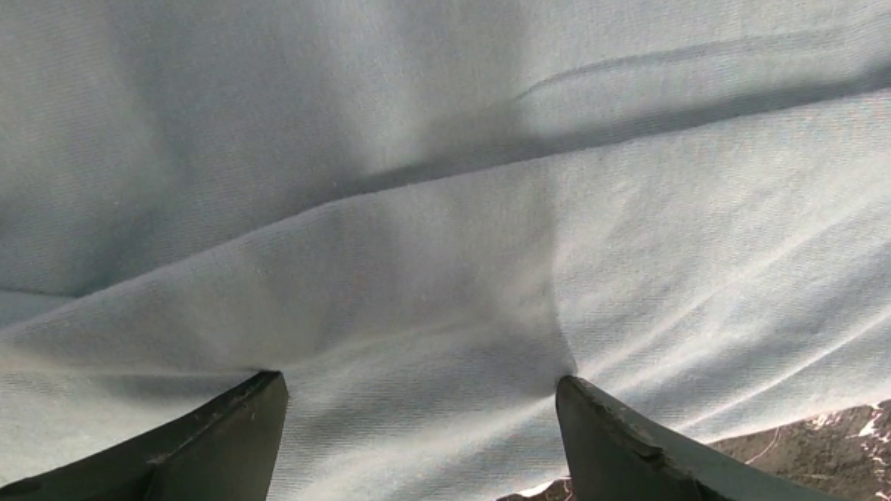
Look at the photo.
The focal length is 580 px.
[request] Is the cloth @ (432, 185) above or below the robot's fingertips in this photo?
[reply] Above.
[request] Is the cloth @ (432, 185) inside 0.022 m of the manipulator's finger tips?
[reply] No.
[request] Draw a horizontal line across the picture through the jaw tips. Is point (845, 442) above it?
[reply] No.
